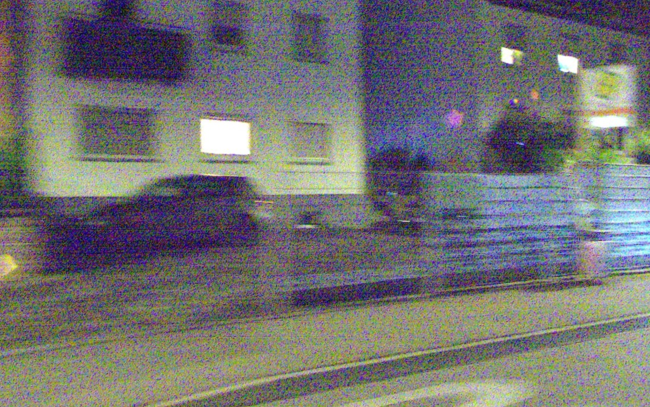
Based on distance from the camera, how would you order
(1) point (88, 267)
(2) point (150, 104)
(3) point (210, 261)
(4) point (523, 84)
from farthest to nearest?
(4) point (523, 84)
(2) point (150, 104)
(3) point (210, 261)
(1) point (88, 267)

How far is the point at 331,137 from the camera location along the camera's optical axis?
16.7m

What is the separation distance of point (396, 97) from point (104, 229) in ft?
51.6

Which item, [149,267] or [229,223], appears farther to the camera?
[229,223]

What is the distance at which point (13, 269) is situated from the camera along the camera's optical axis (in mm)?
7722

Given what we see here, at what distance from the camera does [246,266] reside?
867 centimetres

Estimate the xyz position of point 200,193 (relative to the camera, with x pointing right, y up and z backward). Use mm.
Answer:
(-2539, 205, -11294)

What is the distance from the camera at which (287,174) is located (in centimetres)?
1597

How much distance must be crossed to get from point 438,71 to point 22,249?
56.0ft

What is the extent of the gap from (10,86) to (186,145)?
14.1 ft

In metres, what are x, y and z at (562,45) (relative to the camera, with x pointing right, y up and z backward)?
(9.23, 5.96, -22.97)

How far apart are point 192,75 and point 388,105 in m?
11.5

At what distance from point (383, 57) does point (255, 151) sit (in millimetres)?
10875

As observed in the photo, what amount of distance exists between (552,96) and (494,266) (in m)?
15.5

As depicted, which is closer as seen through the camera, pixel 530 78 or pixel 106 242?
pixel 106 242

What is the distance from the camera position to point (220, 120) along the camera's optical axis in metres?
14.9

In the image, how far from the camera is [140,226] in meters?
10.7

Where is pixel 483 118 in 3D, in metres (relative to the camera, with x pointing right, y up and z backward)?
(5.52, 2.90, -20.44)

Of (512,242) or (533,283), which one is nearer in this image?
(533,283)

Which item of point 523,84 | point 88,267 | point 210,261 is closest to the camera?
point 88,267

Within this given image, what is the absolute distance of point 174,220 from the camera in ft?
36.1

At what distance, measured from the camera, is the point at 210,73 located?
14552mm

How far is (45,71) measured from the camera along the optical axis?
40.2 feet
